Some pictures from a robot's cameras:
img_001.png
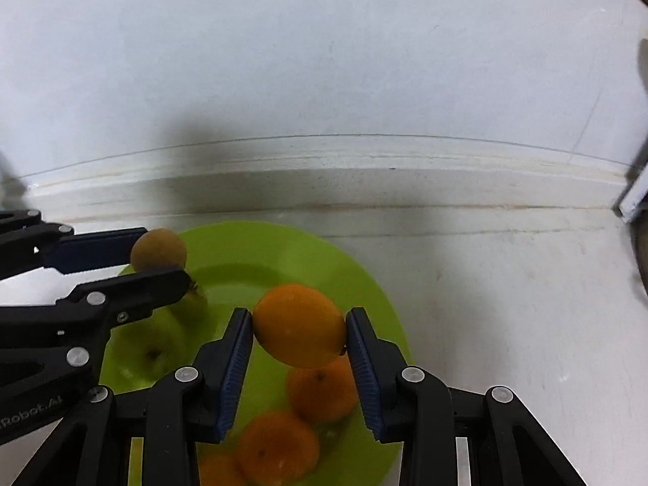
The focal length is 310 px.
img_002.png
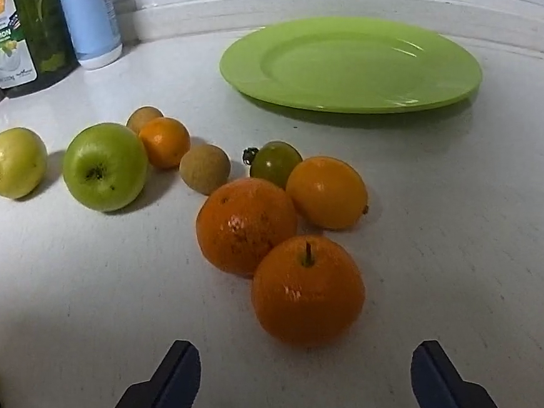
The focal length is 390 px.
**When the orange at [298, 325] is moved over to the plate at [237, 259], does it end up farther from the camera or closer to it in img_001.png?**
Farther

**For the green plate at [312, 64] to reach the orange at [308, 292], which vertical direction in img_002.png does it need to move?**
Down

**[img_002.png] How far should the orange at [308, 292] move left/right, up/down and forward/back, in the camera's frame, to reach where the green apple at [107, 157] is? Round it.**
Left by 4 inches; up by 2 inches; forward by 2 inches

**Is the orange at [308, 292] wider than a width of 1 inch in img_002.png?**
Yes

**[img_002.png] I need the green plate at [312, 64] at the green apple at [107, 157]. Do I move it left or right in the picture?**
Left

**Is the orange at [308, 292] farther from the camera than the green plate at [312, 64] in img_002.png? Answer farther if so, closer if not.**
Closer

